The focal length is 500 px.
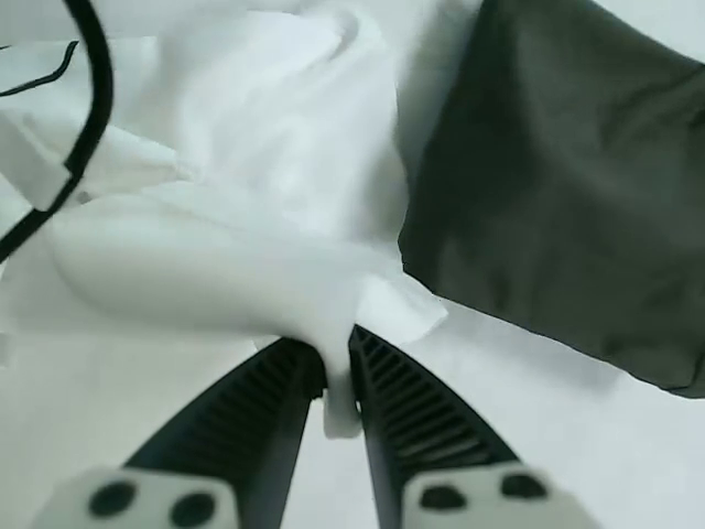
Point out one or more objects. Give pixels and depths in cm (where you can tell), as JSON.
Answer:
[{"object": "white shirt", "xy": [221, 254]}, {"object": "folded dark green shirt", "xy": [562, 187], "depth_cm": 19.9}]

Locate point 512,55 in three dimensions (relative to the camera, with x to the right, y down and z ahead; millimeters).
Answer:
(62, -86, 206)

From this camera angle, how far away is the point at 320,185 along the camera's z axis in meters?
0.227

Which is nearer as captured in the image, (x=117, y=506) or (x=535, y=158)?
(x=117, y=506)

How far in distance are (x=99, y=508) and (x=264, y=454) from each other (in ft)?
0.088

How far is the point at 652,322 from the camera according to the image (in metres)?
0.221

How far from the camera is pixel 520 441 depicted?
25.0 centimetres

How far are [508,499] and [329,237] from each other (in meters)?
0.166

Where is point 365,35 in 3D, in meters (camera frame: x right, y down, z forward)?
(0.001, -0.106, 0.232)

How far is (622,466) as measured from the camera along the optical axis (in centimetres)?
26.3

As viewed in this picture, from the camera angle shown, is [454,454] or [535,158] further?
[535,158]

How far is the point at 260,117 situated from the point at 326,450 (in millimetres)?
154

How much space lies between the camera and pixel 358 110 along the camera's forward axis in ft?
0.758

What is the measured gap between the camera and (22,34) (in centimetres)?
20.1

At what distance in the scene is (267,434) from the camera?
9.2 cm

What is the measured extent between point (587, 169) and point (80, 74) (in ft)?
0.697

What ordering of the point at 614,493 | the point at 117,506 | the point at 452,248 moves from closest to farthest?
the point at 117,506, the point at 452,248, the point at 614,493

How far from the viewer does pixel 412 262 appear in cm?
20.0
